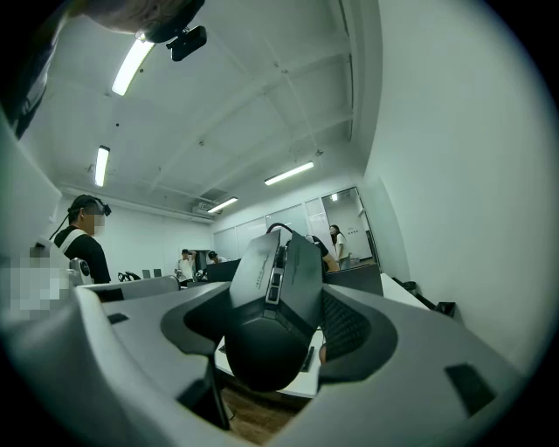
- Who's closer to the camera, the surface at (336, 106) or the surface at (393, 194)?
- the surface at (393, 194)
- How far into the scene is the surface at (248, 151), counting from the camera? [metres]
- approx. 2.84 m
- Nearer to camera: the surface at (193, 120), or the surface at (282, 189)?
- the surface at (193, 120)
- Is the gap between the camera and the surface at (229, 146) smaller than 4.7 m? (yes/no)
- yes
